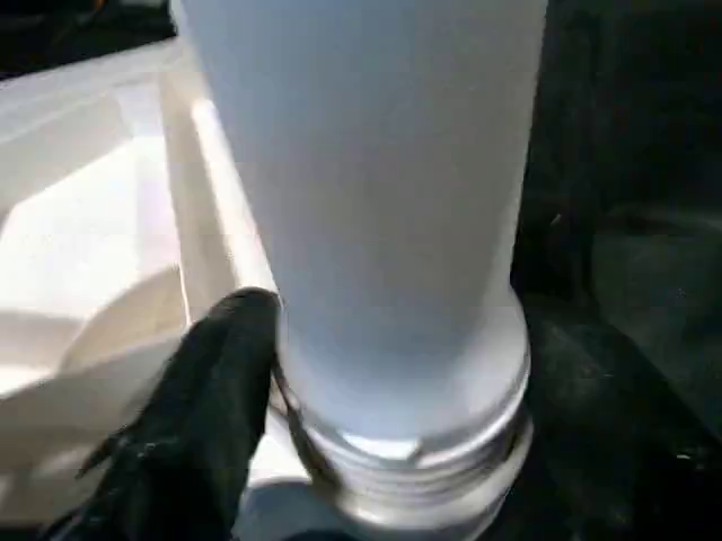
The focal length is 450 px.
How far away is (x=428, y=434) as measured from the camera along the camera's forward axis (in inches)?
3.06

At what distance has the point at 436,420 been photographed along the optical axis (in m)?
0.077

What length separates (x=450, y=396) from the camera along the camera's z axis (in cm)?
7.7

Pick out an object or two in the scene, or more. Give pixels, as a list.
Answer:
- leg (372, 169)

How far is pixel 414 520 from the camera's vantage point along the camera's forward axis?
8.5 cm

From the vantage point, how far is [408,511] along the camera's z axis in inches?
3.34

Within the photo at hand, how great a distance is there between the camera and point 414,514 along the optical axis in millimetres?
85
